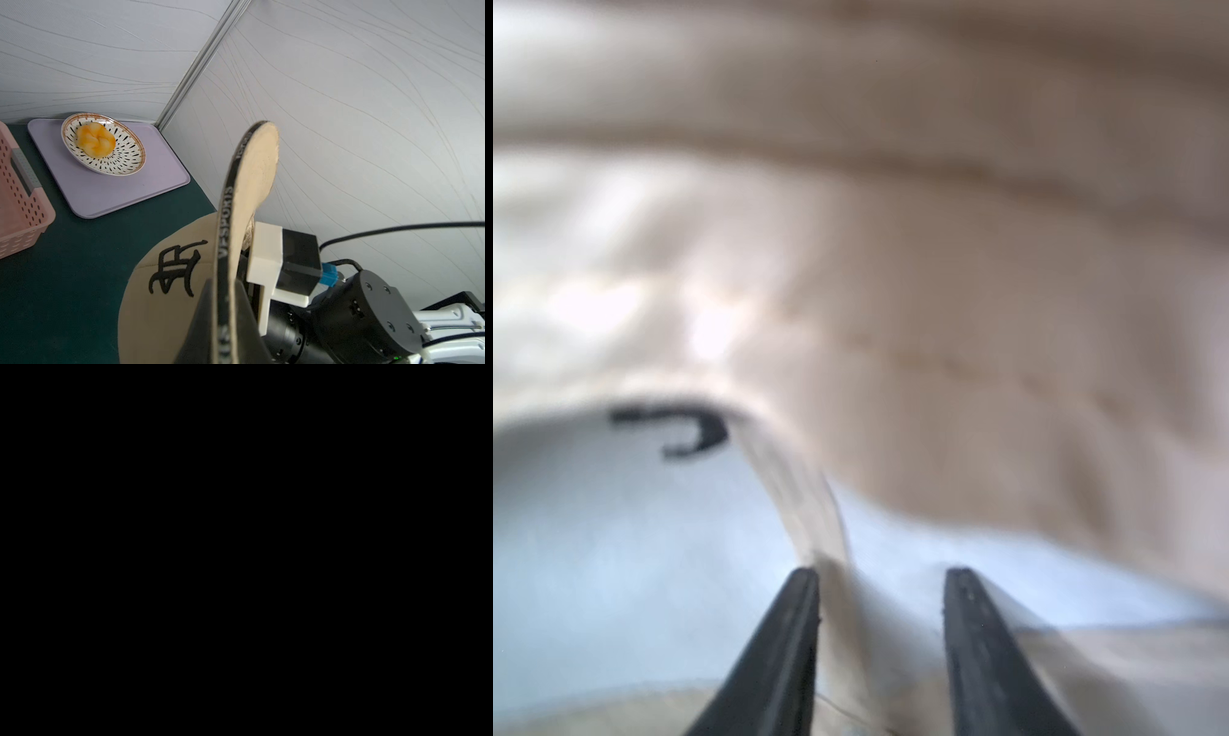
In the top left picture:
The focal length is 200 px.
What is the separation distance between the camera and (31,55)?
0.354m

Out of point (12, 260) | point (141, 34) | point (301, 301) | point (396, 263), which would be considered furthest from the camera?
point (396, 263)

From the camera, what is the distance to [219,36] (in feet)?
2.142

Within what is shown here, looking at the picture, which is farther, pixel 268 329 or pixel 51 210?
pixel 51 210

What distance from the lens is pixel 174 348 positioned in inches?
4.60

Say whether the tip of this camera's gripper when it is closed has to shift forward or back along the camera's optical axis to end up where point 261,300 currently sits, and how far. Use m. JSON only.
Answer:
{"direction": "forward", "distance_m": 0.064}

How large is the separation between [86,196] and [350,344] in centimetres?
50.4

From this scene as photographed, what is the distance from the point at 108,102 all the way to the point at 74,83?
0.113 meters

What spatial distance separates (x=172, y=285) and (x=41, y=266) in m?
0.344

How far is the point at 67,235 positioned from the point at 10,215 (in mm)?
89

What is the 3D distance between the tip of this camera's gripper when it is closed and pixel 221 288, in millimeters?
33

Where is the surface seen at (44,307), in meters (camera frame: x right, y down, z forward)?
(-0.305, 0.180, 0.291)

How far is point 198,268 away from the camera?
0.133 m

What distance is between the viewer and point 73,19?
360 millimetres

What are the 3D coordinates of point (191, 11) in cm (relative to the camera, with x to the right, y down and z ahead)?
(-14.2, -43.8, 53.5)

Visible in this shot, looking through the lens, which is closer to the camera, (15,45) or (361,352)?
(361,352)

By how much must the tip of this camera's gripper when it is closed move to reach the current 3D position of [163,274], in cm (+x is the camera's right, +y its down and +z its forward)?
(-4.8, 1.5, 4.8)

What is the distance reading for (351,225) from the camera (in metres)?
0.644

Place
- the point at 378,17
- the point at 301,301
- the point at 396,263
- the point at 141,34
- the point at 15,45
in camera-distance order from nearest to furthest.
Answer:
1. the point at 301,301
2. the point at 15,45
3. the point at 141,34
4. the point at 378,17
5. the point at 396,263

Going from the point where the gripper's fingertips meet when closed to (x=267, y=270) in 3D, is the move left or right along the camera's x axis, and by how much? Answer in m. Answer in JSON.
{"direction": "right", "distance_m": 0.026}

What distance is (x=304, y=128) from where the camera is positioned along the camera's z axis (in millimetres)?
634

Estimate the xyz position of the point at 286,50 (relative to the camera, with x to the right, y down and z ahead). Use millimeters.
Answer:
(128, -366, 608)

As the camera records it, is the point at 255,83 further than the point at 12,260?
Yes

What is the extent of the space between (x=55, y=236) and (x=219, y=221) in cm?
43.6

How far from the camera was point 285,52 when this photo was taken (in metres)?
0.610

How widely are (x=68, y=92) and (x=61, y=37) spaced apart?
131 mm

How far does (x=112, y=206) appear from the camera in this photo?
0.453 m
